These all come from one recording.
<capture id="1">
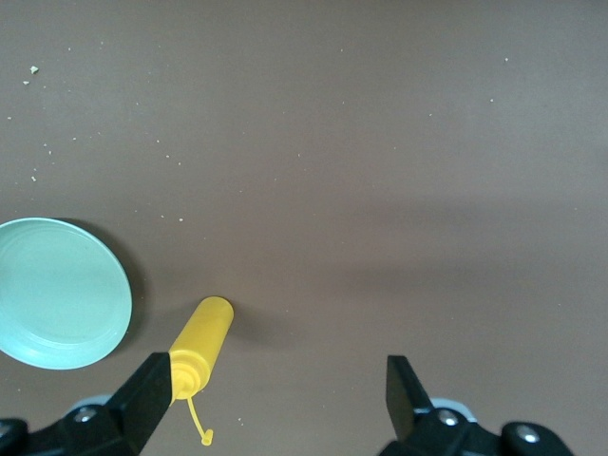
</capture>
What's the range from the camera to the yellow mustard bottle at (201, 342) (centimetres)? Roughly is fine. Looks like 37 centimeters.
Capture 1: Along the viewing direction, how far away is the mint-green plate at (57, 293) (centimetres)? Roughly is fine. That's 46 centimeters.
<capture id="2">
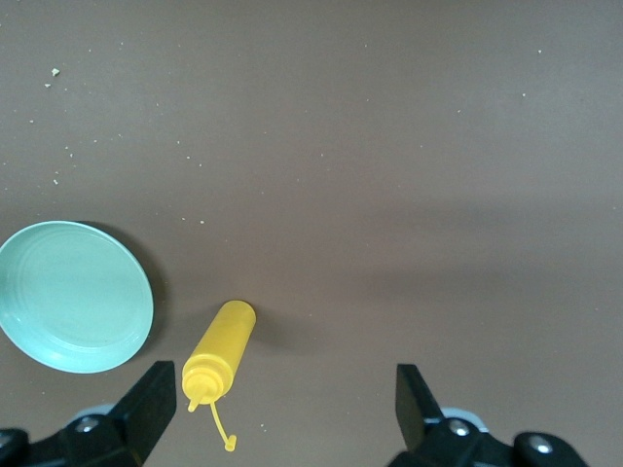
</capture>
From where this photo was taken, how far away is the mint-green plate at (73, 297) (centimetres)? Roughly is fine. 47 centimeters or so.
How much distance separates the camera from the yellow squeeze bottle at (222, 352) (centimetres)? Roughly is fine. About 36 centimeters from the camera.
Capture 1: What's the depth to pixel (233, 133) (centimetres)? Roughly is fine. 43 centimeters.
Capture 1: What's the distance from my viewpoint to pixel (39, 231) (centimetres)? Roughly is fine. The camera is 44 centimeters from pixel (39, 231).
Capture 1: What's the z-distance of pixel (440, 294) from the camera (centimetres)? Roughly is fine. 47 centimeters or so.
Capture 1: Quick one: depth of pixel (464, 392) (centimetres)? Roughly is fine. Pixel (464, 392) sits about 51 centimeters away.
